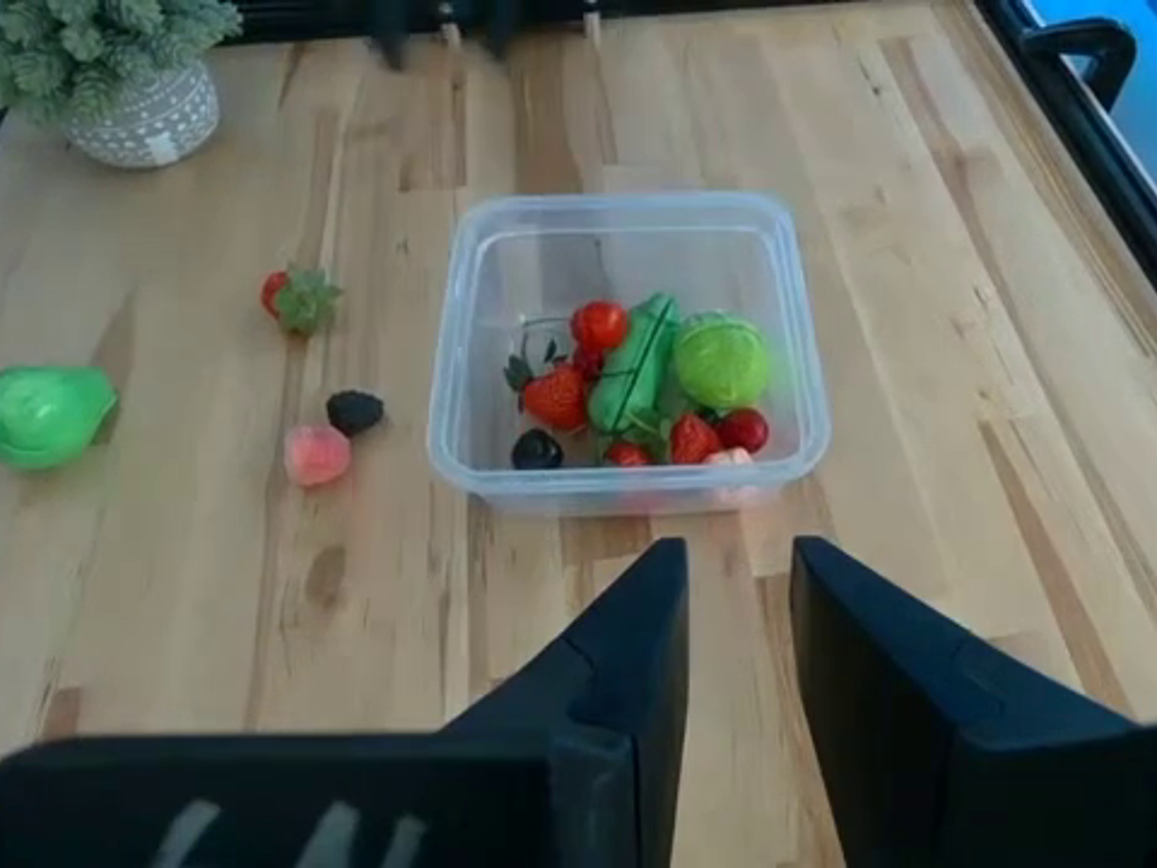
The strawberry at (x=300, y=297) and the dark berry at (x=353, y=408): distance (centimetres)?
8.1 centimetres.
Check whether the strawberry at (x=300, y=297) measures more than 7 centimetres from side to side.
No.
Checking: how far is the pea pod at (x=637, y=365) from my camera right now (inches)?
15.2 inches.
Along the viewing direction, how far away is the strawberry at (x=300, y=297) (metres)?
0.421 metres.
